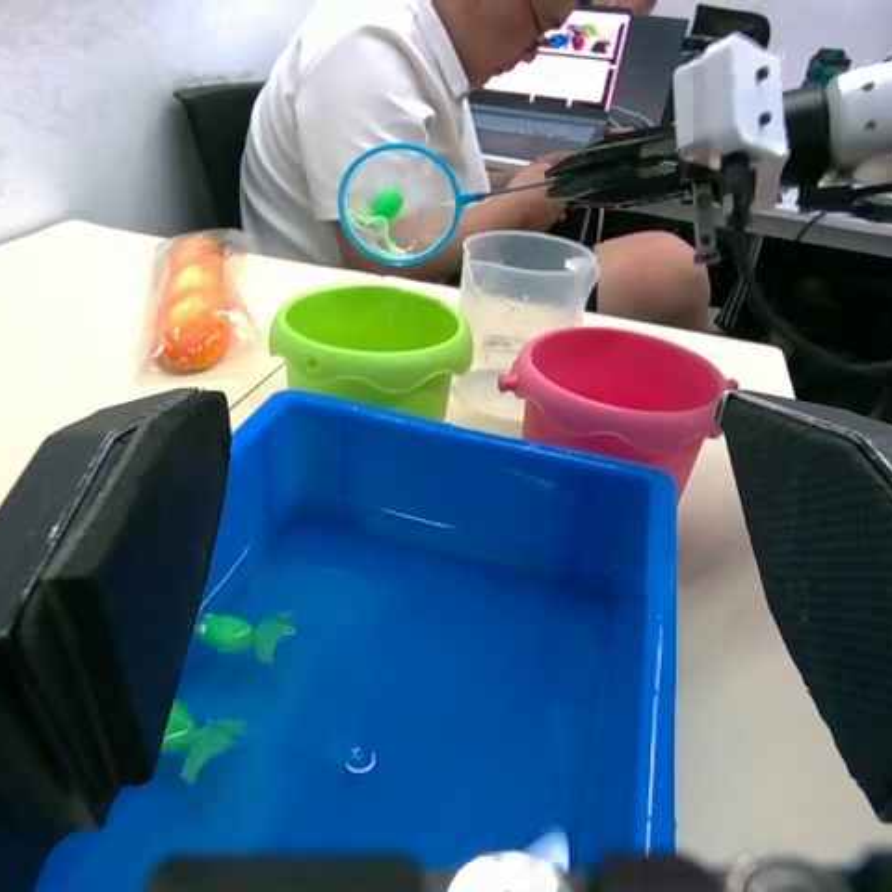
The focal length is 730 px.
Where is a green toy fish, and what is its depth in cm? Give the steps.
Pixel: (229, 632)
Opposite edges: (201, 639), (289, 637)
Apparent span = √((289 − 201)² + (639 − 637)²) = 88 px
Actual span ≈ 3.4 cm
Distance from the camera = focal length × actual span / apparent span = 730 × 3.4 / 88 = 28.2 cm
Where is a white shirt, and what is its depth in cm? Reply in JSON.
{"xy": [370, 75], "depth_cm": 84.9}
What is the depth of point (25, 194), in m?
0.75
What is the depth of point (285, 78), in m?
0.89
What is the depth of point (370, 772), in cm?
24.7
